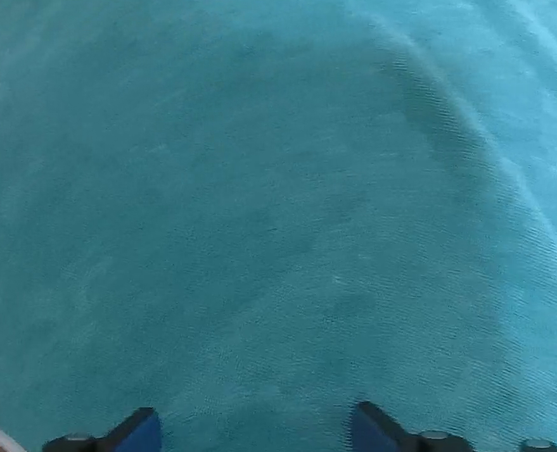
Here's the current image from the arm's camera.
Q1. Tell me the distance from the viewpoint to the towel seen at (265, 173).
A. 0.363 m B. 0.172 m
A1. B.

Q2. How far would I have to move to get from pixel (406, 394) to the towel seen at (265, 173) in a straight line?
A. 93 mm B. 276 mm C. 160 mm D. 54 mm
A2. A.

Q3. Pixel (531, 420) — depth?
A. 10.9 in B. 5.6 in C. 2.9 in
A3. B.

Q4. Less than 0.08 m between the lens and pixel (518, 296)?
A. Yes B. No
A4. B.

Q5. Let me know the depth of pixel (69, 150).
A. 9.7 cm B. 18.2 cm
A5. B.

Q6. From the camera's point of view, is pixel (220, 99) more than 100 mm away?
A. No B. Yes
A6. B.

